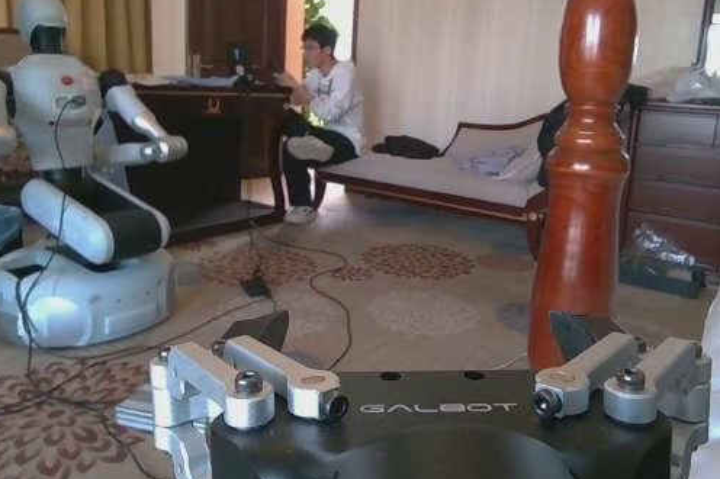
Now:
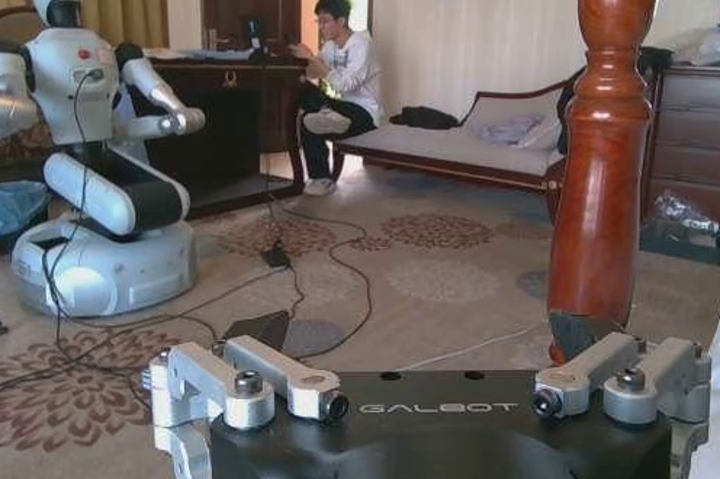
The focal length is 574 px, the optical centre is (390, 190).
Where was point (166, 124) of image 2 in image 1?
[147, 151]
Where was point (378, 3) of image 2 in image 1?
[362, 33]
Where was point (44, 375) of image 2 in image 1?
[12, 409]
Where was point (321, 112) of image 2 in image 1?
[304, 138]
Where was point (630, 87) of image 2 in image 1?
[609, 141]
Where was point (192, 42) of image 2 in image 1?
[176, 68]
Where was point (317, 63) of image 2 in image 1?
[301, 91]
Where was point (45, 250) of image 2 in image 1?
[19, 278]
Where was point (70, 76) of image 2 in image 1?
[52, 102]
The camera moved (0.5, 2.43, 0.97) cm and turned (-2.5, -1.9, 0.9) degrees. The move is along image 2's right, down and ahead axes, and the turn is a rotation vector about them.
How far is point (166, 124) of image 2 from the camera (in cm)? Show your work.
In image 1: (147, 151)
Lens distortion: small
Without the rotation = (147, 151) rotated by (2.5, 1.9, -0.9) degrees = (168, 130)
Shift in y = 130 − 124 = 6 px, too small to triangulate
Estimated depth ≈ 209.8 cm
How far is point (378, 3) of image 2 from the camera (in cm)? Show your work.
In image 1: (362, 33)
Lens distortion: small
Without the rotation = (362, 33) rotated by (2.5, 1.9, -0.9) degrees = (378, 6)
Shift in y = 6 − 3 = 3 px, too small to triangulate
Estimated depth ≈ 436.6 cm
